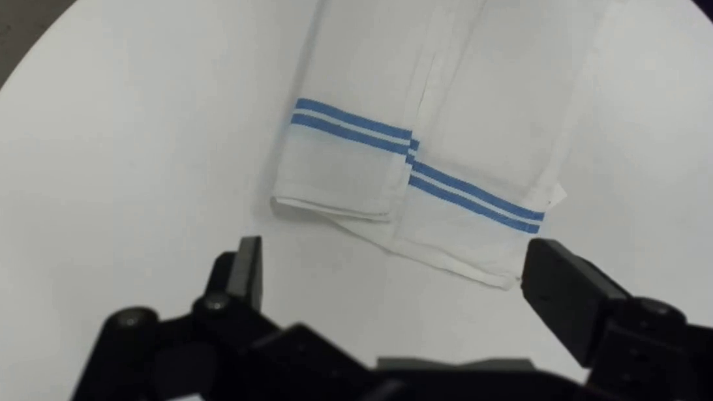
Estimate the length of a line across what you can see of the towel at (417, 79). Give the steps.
Physical size ~ 27.3 cm
Opposite edges: (315, 44), (571, 134)
Apparent size = sqrt((571 - 315)**2 + (134 - 44)**2) = 271 px
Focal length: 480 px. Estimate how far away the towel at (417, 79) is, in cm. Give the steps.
Depth = focal length * physical size / apparent size = 480 * 27.3 / 271 = 48.4 cm
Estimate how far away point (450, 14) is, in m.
0.46
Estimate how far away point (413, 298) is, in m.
0.47
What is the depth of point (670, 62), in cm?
48.9
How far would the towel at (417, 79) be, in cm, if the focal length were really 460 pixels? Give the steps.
Depth = focal length * physical size / apparent size = 460 * 27.3 / 271 = 46.3 cm
